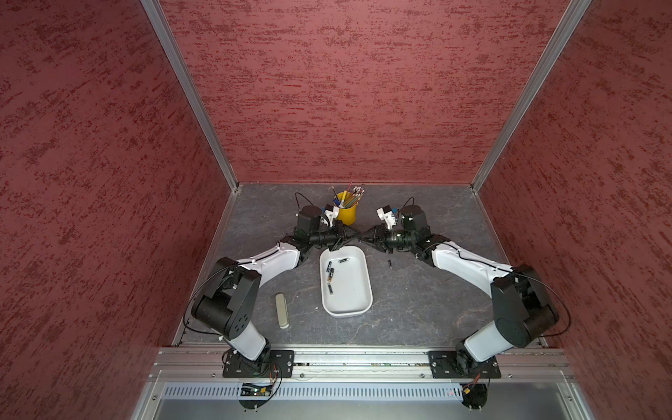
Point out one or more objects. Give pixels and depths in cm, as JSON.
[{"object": "beige oblong case", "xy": [284, 319], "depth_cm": 81.0}, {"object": "white oval storage tray", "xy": [344, 271], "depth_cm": 94.4}, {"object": "coloured pencils bundle", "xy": [350, 197], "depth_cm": 98.9}]
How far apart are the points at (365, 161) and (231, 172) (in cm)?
63.1
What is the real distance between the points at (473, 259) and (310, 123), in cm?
76.5
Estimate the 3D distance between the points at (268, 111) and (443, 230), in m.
0.862
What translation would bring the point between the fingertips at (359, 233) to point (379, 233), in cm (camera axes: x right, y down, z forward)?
5.9, -0.6, -6.6
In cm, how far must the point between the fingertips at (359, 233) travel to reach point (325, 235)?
13.6
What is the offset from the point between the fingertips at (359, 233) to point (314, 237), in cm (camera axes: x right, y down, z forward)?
-13.9, 0.3, -9.7
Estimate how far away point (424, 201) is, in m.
1.173
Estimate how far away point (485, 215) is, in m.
1.192
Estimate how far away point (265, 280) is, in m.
0.547
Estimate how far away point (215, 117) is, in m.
0.998
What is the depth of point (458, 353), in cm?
67.6
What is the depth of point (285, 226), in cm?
108.5
